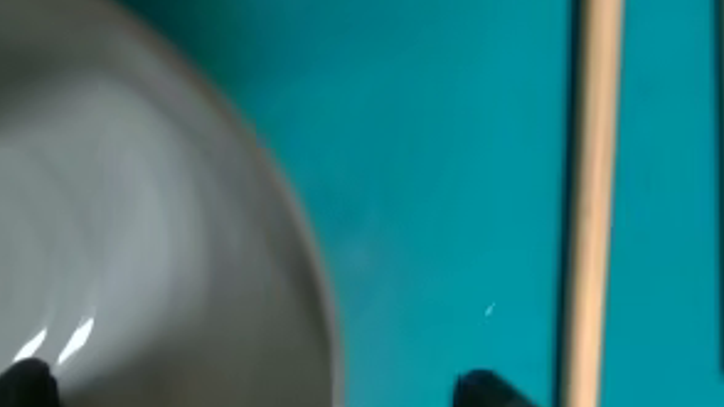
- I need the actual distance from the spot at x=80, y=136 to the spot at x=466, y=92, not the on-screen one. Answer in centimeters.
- 6.9 cm or so.
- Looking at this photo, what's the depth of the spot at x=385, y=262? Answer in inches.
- That's 6.1 in.
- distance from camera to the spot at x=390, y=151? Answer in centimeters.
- Close to 14.8 cm.
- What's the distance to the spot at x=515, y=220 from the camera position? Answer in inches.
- 6.3 in, roughly.
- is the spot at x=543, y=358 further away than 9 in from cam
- No.
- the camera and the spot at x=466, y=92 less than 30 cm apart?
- Yes.
